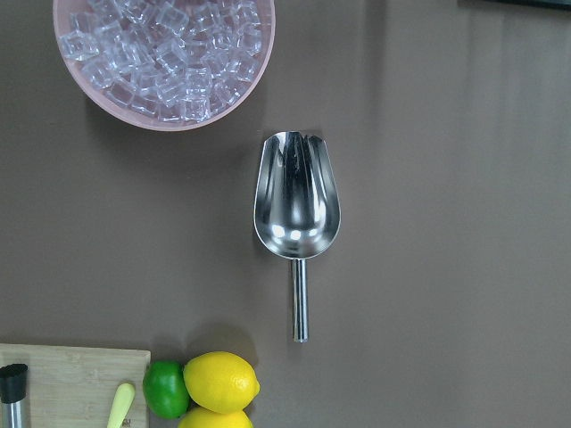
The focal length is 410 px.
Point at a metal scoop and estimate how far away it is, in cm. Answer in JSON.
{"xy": [296, 204], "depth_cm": 46.6}
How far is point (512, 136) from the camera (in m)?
0.498
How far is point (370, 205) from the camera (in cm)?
50.3
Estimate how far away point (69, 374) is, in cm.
49.6
